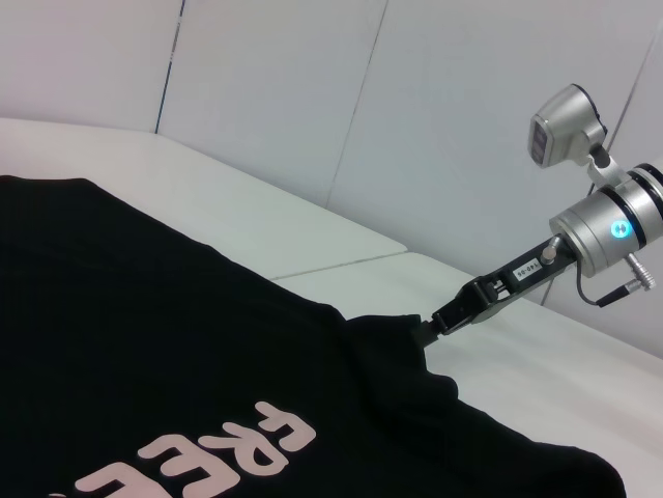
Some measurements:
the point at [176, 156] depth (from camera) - 1012 millimeters.
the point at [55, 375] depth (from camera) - 377 millimeters.
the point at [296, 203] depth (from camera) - 959 millimeters.
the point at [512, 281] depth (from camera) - 503 millimeters.
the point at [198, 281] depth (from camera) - 563 millimeters.
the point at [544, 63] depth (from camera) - 813 millimeters.
